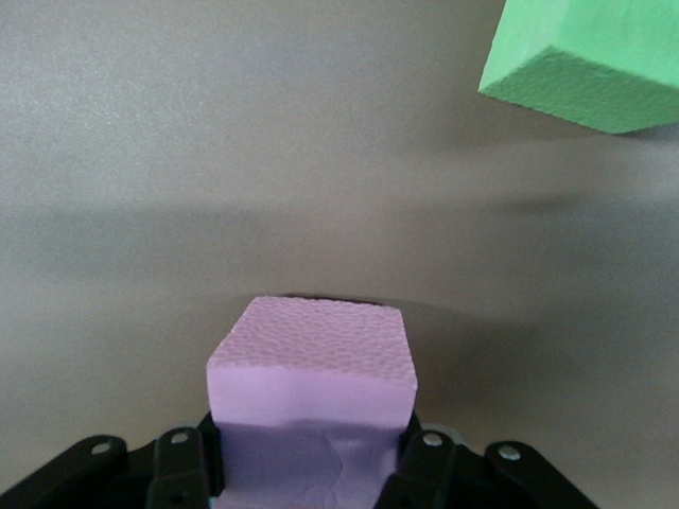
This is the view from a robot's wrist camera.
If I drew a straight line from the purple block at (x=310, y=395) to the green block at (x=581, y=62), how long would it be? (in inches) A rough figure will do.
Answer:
roughly 5 in
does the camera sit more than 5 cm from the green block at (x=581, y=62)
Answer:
Yes.
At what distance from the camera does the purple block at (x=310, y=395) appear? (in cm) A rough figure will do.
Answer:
The camera is 11 cm from the purple block at (x=310, y=395).
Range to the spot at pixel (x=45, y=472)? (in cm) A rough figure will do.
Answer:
About 10 cm from the camera.
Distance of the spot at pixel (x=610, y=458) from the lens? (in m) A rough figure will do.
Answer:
It's roughly 0.20 m from the lens.
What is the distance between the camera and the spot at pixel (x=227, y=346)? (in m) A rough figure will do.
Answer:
Looks like 0.12 m.
